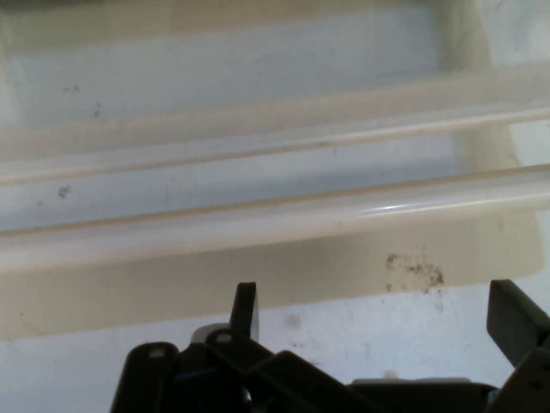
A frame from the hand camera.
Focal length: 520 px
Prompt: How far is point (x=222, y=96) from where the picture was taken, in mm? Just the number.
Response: 382

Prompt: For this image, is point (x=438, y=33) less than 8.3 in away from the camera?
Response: Nope

